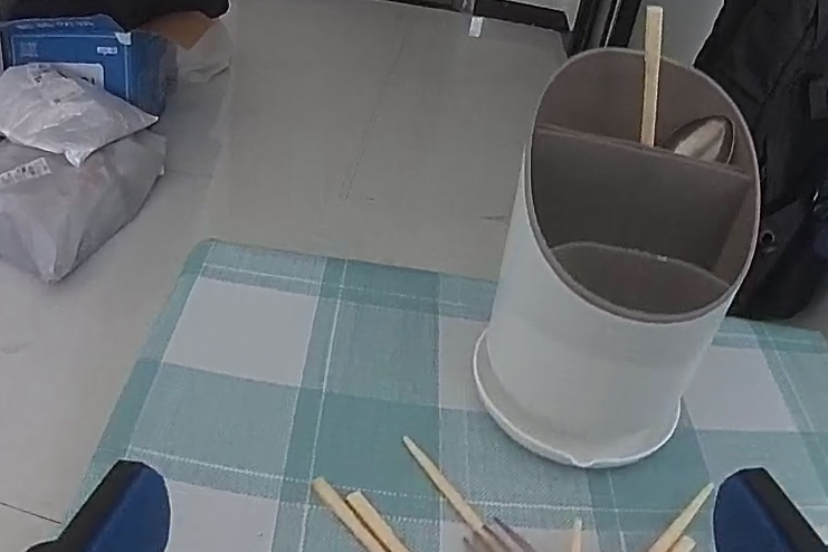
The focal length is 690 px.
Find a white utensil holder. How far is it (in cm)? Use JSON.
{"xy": [606, 308], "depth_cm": 26.6}
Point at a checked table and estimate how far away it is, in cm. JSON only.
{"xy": [259, 454], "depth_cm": 30.2}
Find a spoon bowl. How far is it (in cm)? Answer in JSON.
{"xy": [706, 138], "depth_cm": 30.7}
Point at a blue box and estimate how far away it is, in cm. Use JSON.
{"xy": [69, 63], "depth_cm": 110.8}
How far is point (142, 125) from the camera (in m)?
1.143
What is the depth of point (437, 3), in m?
2.393
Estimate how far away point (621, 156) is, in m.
0.296
